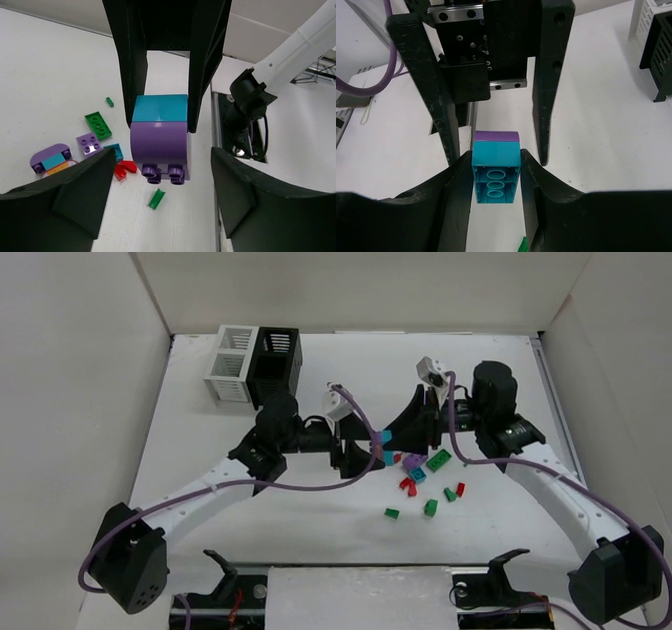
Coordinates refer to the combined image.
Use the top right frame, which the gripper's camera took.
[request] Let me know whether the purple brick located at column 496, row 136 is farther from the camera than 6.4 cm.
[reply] Yes
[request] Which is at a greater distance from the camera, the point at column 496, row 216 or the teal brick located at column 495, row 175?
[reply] The farther one is the point at column 496, row 216.
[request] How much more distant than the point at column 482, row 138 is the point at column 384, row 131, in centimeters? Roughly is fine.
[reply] 50 cm behind.
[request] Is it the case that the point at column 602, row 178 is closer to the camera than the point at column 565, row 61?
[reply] Yes
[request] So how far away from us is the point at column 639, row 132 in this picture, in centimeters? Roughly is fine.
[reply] Approximately 40 cm.
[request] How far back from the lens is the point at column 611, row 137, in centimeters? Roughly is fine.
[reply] Approximately 41 cm.
